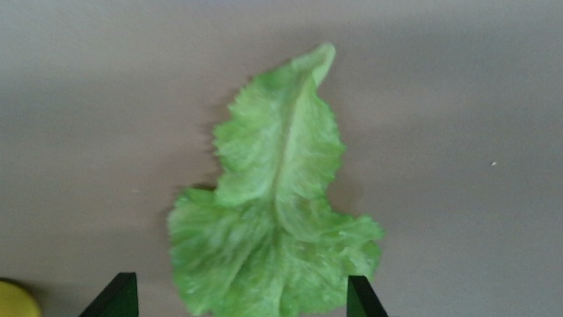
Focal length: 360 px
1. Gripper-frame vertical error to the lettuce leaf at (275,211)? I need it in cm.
The lettuce leaf at (275,211) is 2.7 centimetres up.
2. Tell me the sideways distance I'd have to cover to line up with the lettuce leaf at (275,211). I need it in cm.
I'd say 1.5 centimetres right.
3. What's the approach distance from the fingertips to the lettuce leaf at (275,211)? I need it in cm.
2.5 centimetres along the approach axis.
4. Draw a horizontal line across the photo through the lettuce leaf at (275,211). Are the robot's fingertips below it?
Yes.
